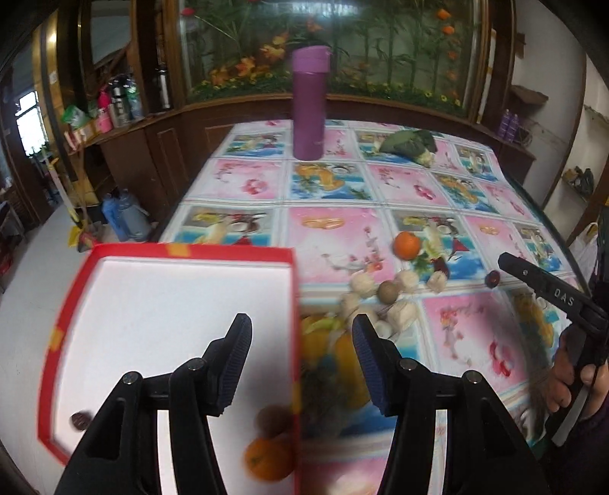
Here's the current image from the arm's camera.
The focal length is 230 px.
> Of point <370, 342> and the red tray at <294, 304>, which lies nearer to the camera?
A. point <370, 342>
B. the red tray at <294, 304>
A. point <370, 342>
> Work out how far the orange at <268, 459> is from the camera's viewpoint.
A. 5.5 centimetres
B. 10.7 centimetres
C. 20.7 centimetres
B. 10.7 centimetres
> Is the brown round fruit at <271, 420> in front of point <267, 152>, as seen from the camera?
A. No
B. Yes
B. Yes
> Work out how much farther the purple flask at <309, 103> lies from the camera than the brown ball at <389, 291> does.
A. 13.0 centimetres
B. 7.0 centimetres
A. 13.0 centimetres
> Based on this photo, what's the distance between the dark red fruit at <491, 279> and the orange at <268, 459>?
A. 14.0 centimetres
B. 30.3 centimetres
B. 30.3 centimetres
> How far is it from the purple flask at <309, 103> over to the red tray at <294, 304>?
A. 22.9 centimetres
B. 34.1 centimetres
B. 34.1 centimetres
